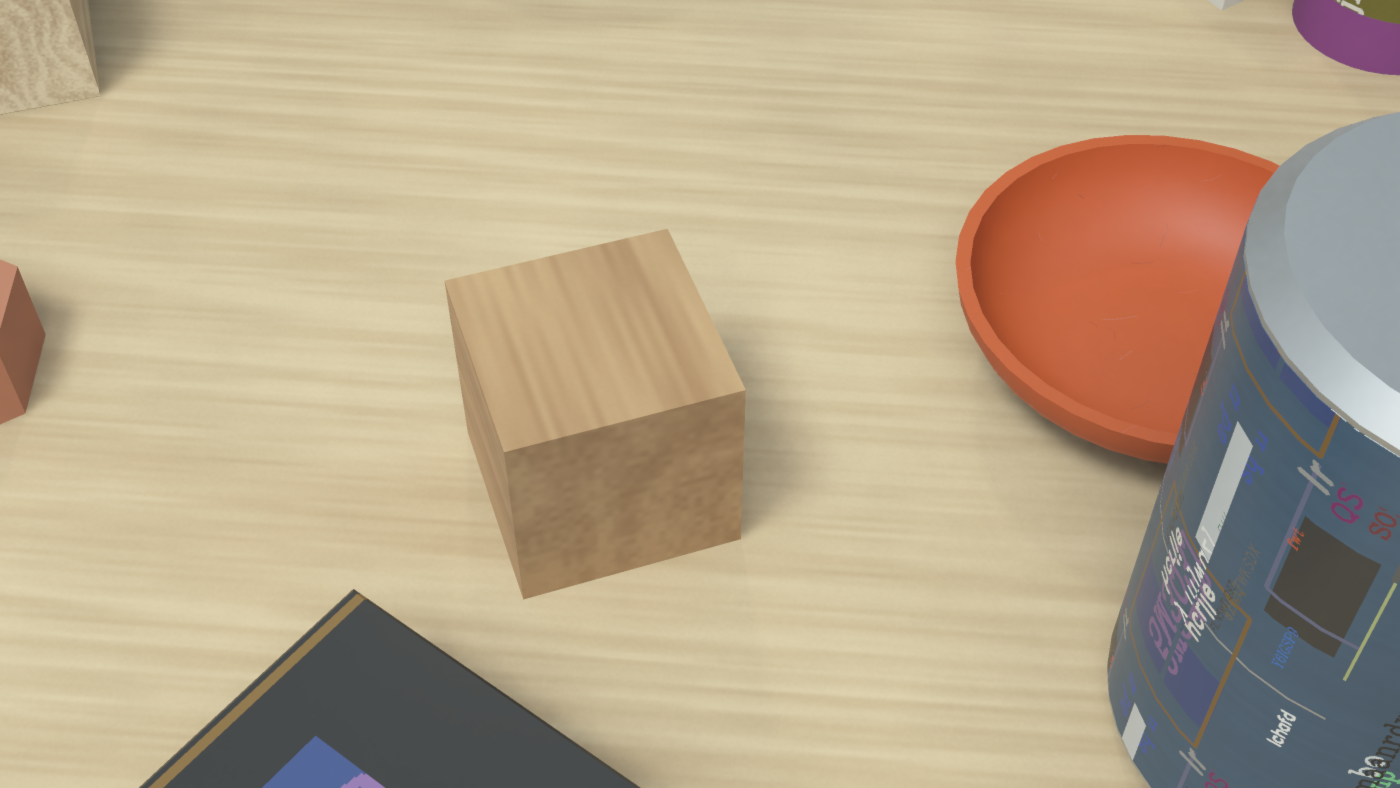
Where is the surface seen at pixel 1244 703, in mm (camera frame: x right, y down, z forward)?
(81, 46, 253)

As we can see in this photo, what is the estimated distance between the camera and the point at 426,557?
324 millimetres

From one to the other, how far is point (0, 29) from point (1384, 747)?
1.077 ft

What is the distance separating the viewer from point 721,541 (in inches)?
12.82

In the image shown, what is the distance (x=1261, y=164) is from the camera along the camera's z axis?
0.365 metres

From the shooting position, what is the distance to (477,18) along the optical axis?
0.437 metres

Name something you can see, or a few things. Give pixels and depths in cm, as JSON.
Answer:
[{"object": "block", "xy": [599, 410], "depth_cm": 29.2}]

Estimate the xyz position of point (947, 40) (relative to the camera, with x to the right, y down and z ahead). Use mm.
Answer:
(62, -89, 431)

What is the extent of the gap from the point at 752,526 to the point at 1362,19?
20.8 cm

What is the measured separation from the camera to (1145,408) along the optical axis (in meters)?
0.344

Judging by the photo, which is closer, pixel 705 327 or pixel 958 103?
pixel 705 327

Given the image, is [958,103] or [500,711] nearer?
[500,711]

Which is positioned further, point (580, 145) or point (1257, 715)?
point (580, 145)

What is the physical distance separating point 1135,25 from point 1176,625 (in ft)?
0.719

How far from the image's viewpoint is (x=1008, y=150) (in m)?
0.403

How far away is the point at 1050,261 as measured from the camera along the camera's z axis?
1.211 ft

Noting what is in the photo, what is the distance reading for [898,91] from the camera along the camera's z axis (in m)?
0.417
